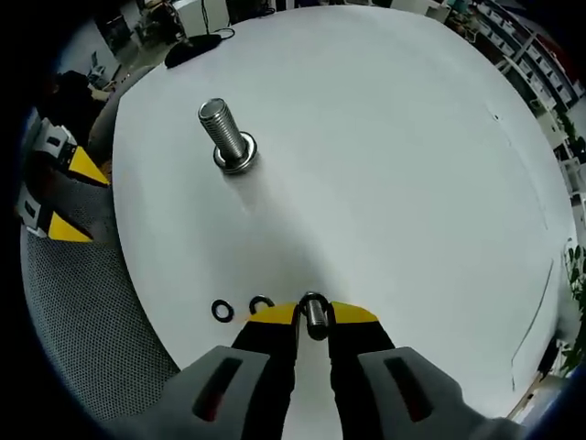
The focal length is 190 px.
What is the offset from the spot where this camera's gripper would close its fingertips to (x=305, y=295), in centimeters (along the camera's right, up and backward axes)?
(-1.1, 0.0, -0.3)

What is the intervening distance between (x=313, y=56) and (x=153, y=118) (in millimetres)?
231

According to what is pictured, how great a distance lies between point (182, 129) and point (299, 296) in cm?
20.5

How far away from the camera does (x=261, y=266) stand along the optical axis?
5.36 inches

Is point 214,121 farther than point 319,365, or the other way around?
point 319,365

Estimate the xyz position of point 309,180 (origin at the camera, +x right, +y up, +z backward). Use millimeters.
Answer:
(4, 30, -150)

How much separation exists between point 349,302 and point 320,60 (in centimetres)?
27.0

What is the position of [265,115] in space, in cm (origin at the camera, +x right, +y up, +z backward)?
(-3.8, 9.9, -16.5)

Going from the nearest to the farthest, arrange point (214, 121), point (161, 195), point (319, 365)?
point (214, 121) → point (319, 365) → point (161, 195)

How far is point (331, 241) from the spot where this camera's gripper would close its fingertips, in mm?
41

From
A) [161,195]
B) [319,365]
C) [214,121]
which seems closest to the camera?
[214,121]

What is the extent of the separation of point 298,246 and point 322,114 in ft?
0.407

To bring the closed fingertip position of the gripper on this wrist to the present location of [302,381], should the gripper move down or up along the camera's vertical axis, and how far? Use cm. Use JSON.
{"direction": "down", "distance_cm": 7.7}

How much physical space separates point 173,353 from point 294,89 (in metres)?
0.294

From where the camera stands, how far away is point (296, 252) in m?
0.138

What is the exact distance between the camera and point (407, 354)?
0.051 m

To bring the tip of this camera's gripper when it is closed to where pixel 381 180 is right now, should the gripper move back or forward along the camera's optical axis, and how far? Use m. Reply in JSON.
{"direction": "forward", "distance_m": 0.023}

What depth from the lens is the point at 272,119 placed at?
0.537 ft

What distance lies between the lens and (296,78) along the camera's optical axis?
177 millimetres

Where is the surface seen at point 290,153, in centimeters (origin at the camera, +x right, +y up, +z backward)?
(-1.2, 5.4, -15.5)

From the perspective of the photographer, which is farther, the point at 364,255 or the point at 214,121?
the point at 364,255

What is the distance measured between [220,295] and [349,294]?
0.098 meters

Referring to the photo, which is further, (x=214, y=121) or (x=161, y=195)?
(x=161, y=195)

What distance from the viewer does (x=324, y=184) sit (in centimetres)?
14.9

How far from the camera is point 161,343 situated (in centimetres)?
11.8

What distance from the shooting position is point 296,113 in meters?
0.165

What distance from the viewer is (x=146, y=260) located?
0.444 ft
